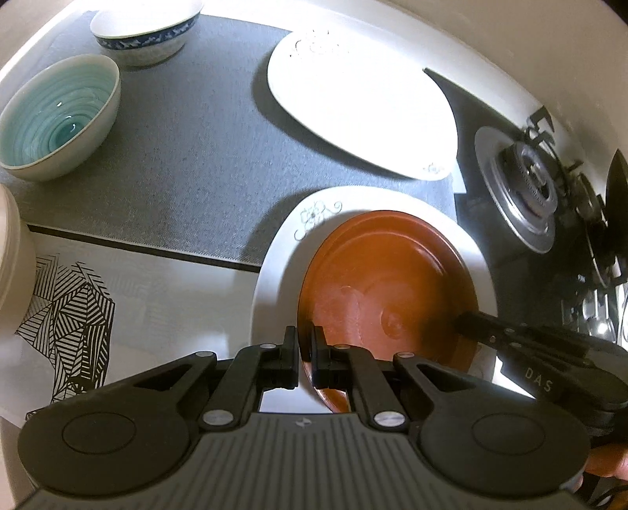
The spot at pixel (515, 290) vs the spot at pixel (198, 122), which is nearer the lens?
spot at pixel (198, 122)
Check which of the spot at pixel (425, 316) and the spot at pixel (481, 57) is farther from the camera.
spot at pixel (481, 57)
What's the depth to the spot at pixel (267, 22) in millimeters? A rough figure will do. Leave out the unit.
282
